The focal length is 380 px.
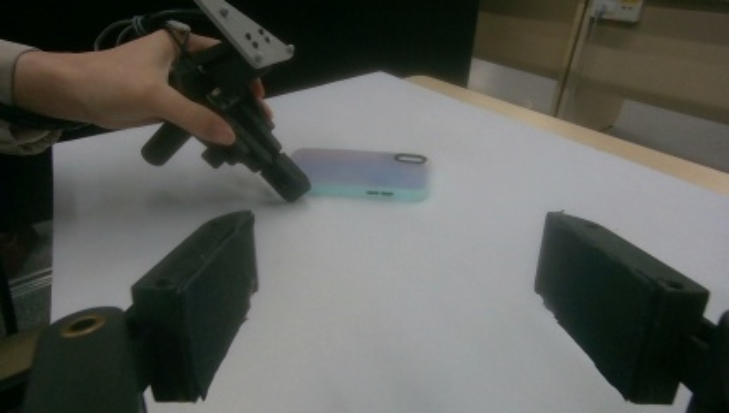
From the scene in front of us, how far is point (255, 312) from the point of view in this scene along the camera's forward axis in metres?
0.24

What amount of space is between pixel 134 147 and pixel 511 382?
1.533 ft

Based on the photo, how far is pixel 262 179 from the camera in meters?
0.38

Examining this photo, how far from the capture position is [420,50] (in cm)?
153.0

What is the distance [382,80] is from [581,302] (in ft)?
1.98

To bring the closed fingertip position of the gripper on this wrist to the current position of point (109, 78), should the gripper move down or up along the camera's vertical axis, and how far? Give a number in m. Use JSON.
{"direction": "up", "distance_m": 0.098}

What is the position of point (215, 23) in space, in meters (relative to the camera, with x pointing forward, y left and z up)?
(0.253, 0.101, 0.125)

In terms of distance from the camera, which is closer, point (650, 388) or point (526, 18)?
point (650, 388)

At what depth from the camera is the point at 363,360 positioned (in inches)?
8.20

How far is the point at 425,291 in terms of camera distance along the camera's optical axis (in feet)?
0.82

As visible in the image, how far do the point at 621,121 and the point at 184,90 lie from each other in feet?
7.67

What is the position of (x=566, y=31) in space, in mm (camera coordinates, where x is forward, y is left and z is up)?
(1506, -821, 711)

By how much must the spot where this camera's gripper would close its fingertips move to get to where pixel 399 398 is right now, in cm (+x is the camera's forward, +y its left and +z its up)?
(7.7, -0.9, -9.1)

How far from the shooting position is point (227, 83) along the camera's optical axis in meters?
0.28

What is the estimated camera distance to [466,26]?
4.492 feet

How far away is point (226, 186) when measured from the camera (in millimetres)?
369

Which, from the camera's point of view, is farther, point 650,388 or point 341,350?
point 341,350

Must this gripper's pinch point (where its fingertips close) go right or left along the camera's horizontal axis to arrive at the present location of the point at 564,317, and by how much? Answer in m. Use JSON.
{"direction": "right", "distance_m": 0.039}

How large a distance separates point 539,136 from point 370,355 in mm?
351

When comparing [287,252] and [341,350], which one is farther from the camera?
[287,252]

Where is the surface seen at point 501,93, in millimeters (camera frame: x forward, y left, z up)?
(2447, -898, 743)

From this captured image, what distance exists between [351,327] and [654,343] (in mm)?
177

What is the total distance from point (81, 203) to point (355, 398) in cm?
32.5

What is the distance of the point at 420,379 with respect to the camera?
0.20m

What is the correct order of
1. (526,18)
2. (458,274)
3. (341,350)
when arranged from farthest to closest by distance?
(526,18)
(458,274)
(341,350)

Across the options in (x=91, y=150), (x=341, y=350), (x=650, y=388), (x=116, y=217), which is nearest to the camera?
(x=650, y=388)

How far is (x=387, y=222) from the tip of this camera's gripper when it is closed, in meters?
0.20
